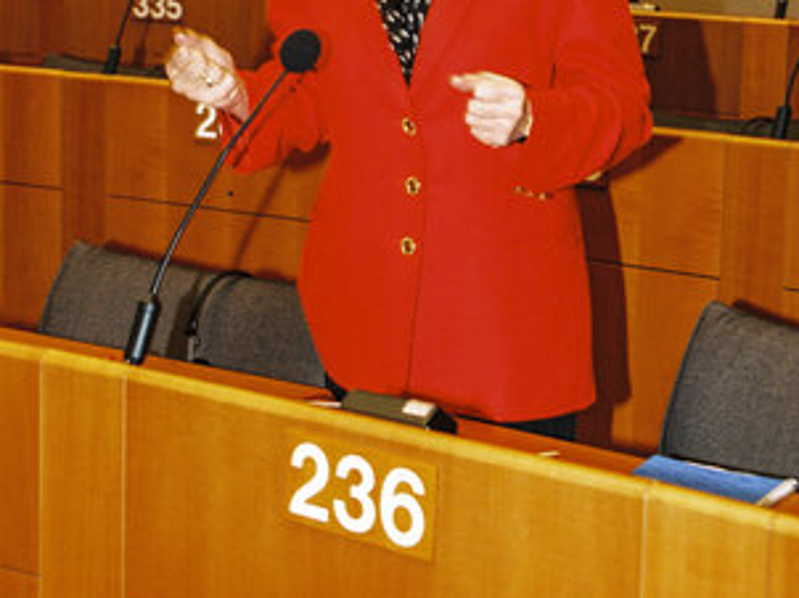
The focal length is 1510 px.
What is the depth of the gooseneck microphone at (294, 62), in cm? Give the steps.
Opposite edges: (311, 30), (124, 360)
Actual size across the view ≈ 35.0 cm
Size in the image = sqrt((311 - 124)^2 + (360 - 30)^2) = 379 px
Depth = focal length * actual size / size in the image = 1510 * 35.0 / 379 = 139.4 cm
